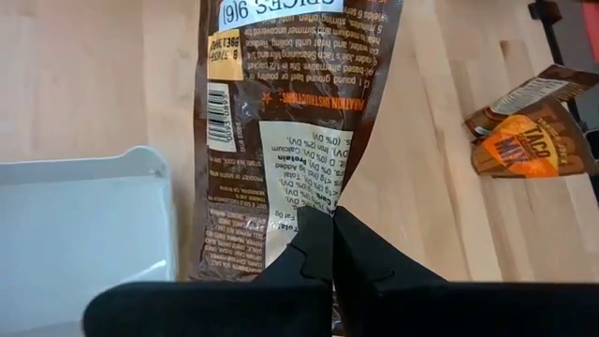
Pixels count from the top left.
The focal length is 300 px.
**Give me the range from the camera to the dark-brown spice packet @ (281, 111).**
96 millimeters

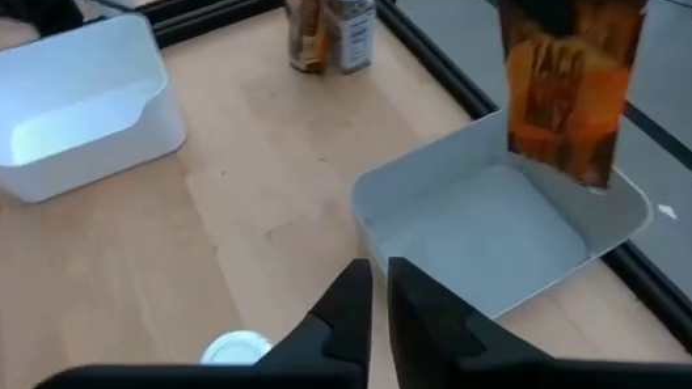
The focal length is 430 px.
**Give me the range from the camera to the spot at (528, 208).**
398 millimeters

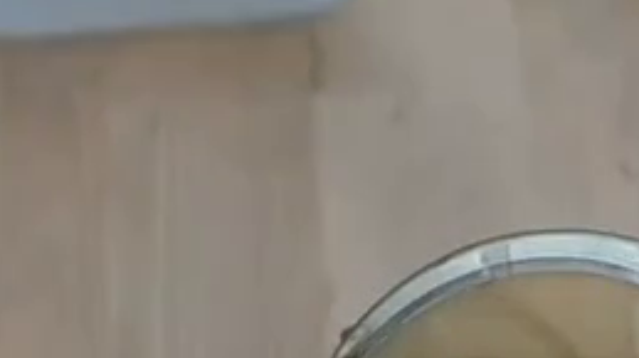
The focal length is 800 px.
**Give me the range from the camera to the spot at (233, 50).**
386 millimeters

